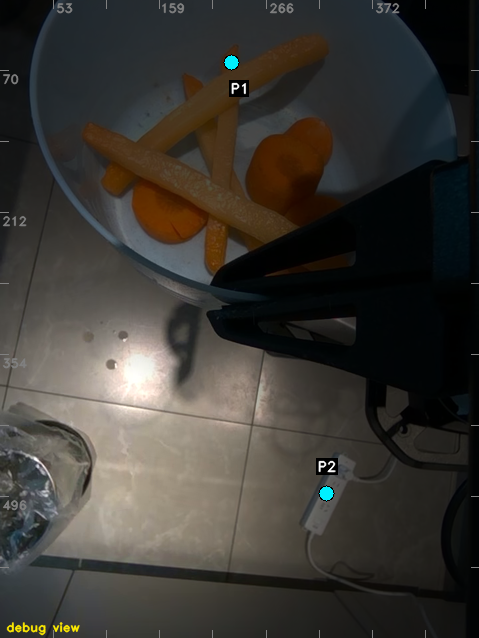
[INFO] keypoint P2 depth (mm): 1076
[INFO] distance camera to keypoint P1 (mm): 166
